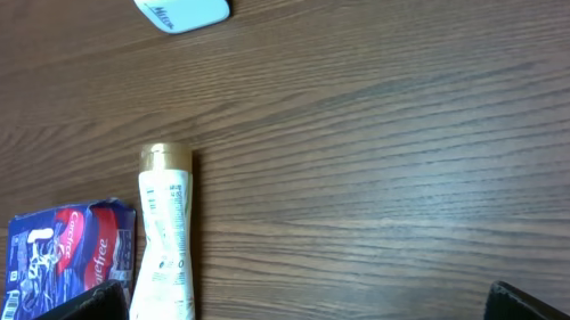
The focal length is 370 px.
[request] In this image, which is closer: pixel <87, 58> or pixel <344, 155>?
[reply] pixel <344, 155>
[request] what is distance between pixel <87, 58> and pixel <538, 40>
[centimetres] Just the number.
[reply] 48.6
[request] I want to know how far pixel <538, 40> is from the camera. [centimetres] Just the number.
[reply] 28.0
